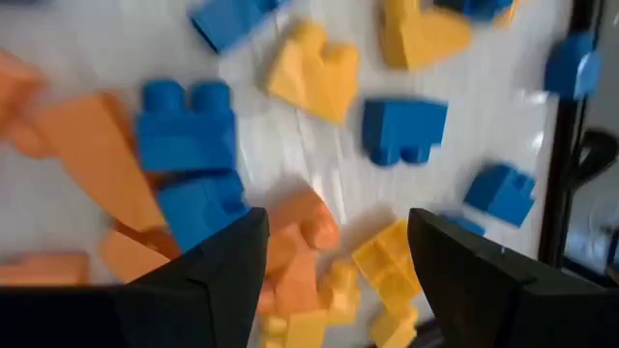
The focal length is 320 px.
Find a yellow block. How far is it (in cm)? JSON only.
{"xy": [314, 70], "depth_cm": 22.4}
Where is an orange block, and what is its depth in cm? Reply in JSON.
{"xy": [295, 237], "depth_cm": 25.9}
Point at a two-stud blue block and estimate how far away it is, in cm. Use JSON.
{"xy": [186, 126], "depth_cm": 21.1}
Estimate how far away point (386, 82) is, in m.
0.279
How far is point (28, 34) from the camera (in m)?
0.191
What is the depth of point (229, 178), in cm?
23.4
